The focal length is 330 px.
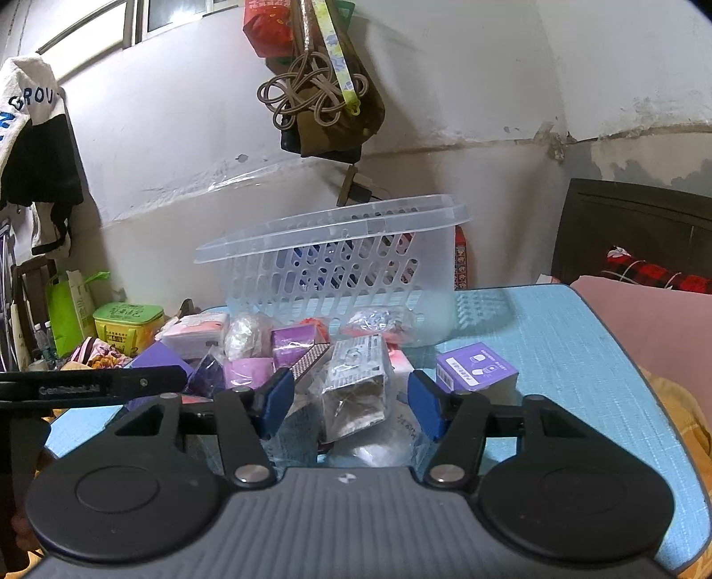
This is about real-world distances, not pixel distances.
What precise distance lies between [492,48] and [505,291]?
106.2 cm

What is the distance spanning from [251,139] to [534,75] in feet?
3.490

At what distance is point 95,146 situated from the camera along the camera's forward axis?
34.59 inches

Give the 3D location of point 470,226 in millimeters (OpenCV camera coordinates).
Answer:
(412, -244, 1083)

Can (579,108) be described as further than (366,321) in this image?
Yes

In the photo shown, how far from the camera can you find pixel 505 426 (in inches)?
3.13

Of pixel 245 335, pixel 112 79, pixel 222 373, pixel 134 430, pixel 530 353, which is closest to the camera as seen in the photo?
pixel 134 430

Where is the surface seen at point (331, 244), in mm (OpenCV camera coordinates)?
(-17, -44, 278)

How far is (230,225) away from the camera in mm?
1028

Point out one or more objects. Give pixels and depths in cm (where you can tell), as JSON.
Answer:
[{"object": "clear-wrapped silver packet", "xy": [356, 388]}, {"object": "pink cushion", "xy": [645, 321]}, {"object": "wall", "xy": [422, 93], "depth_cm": 93.1}, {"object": "green box", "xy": [128, 318], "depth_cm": 96.0}, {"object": "small purple box", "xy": [475, 370], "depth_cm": 19.3}, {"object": "dark headboard", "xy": [631, 223], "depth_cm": 69.7}]

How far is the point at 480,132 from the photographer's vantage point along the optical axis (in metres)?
0.977

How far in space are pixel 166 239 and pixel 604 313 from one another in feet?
4.375

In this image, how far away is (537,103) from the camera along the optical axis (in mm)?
935

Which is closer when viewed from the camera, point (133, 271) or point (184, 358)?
point (184, 358)

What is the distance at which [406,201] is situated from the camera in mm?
419

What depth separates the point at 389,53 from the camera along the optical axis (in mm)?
879

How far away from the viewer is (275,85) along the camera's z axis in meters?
0.757

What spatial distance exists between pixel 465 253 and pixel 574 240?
42.1cm
